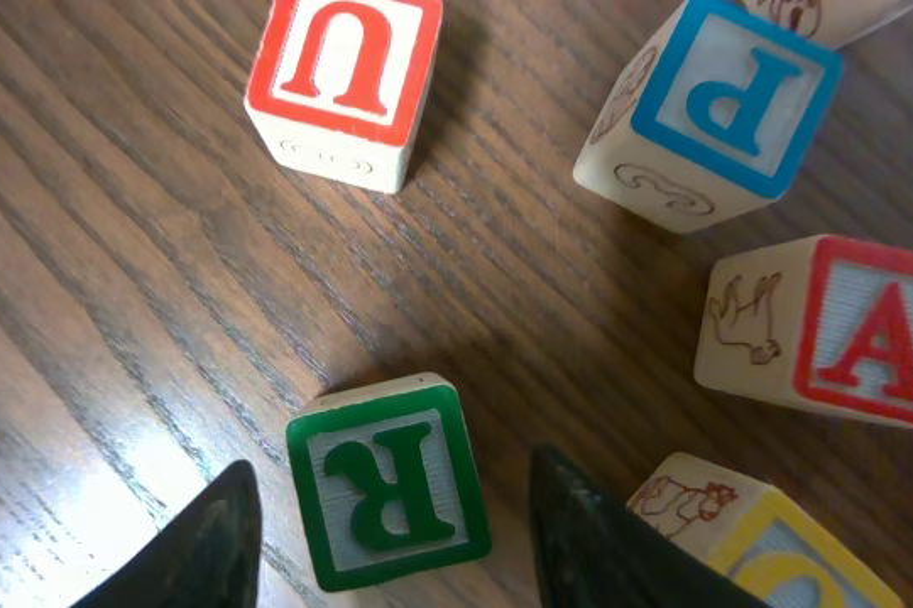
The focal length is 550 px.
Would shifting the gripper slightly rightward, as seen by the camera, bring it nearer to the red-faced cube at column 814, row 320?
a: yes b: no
a
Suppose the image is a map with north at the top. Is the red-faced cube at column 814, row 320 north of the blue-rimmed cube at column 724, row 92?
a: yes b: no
b
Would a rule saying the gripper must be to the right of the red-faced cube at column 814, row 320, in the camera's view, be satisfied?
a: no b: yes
a
